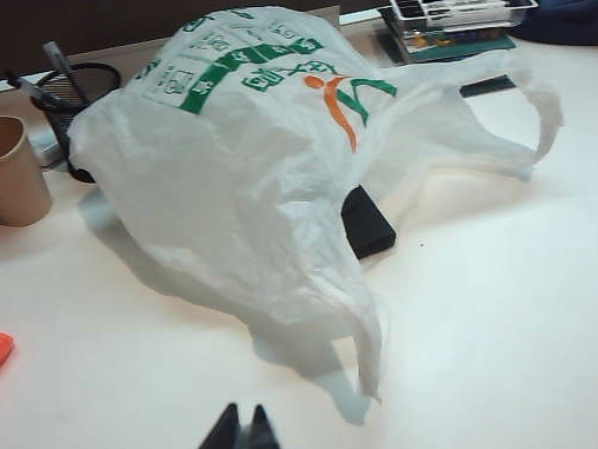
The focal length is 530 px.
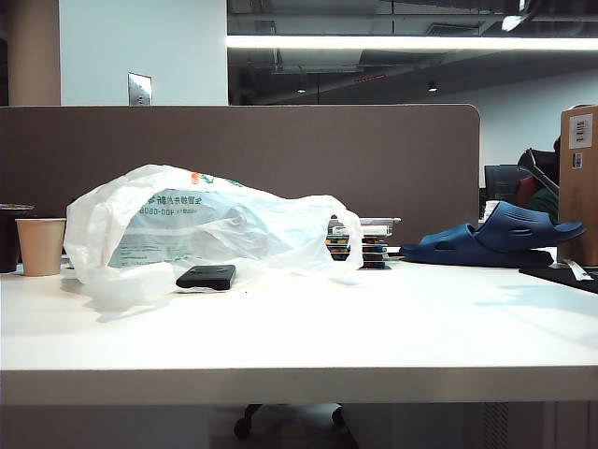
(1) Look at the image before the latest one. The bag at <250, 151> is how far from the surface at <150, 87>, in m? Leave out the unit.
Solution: 0.114
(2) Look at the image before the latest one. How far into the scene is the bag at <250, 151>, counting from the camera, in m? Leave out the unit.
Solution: 0.396
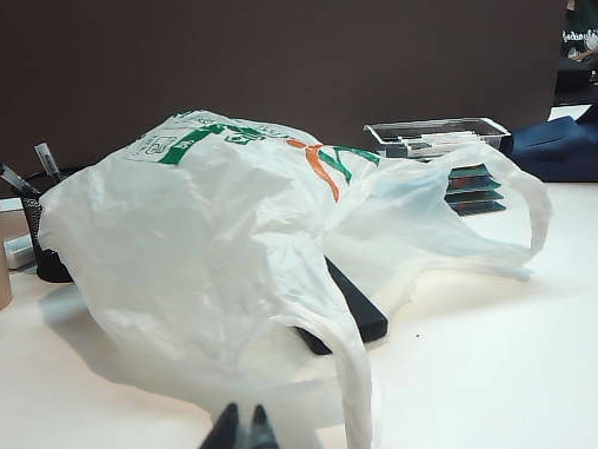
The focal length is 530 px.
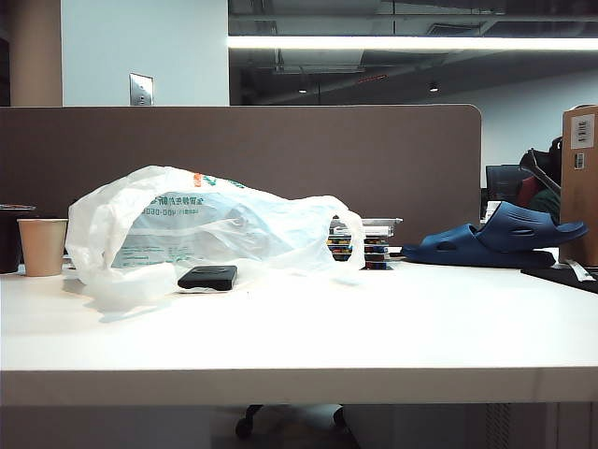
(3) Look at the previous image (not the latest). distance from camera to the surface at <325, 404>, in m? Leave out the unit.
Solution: 0.384
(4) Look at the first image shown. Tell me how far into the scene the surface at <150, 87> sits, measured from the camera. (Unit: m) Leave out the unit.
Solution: 0.440
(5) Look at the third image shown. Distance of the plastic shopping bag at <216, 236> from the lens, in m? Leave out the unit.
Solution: 0.367
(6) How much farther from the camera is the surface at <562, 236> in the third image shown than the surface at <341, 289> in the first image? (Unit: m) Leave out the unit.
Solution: 0.264
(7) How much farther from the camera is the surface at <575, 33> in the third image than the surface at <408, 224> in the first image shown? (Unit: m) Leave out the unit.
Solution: 1.564
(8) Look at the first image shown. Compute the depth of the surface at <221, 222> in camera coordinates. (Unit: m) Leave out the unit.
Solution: 0.425
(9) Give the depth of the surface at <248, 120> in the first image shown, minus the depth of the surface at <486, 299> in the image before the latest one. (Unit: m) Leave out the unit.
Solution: -0.100
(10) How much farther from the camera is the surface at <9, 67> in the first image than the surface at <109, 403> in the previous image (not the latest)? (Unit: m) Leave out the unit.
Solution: 0.303
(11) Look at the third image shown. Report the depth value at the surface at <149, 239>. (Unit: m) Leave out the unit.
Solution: 0.392
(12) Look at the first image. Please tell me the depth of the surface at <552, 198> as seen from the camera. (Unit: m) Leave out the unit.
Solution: 0.541
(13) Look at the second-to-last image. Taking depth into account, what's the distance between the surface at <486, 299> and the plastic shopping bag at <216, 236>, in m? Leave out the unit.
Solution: 0.271
